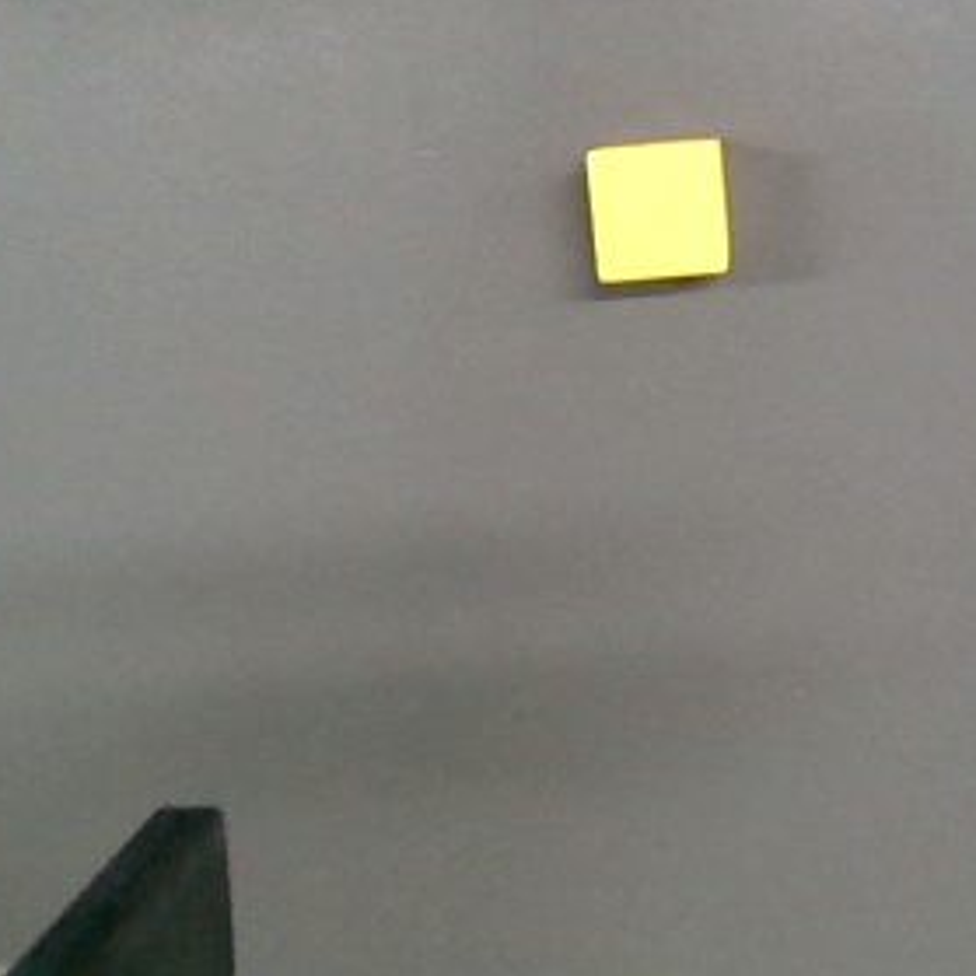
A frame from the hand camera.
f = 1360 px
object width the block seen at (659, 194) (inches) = 2.0
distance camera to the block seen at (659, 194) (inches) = 20.2
